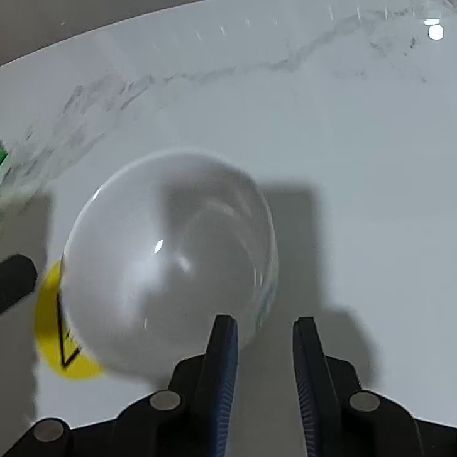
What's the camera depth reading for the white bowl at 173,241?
21.6 centimetres
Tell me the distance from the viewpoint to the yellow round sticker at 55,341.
24.0 centimetres
